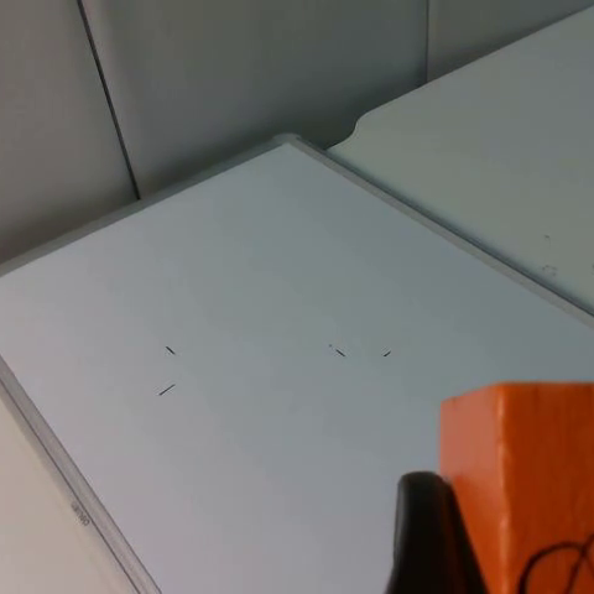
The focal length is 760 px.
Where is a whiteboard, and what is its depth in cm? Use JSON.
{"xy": [232, 361], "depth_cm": 59.4}
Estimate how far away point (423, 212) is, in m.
0.741
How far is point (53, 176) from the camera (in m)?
0.731
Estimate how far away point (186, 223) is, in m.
0.737
